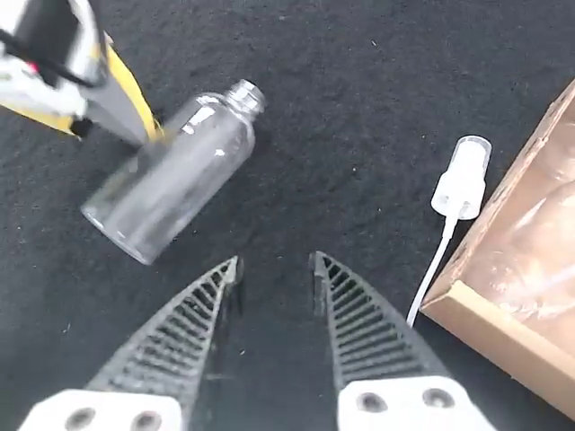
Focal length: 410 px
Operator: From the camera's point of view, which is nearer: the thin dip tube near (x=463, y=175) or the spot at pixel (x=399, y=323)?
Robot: The spot at pixel (x=399, y=323)
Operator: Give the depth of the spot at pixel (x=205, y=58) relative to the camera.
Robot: 26.3 centimeters
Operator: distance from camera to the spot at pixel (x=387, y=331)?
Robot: 9.6 centimeters
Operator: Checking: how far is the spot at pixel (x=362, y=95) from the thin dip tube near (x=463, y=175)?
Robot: 7.6 centimeters
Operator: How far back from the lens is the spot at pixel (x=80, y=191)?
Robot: 23.7 centimeters
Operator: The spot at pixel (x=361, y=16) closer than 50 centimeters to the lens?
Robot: Yes
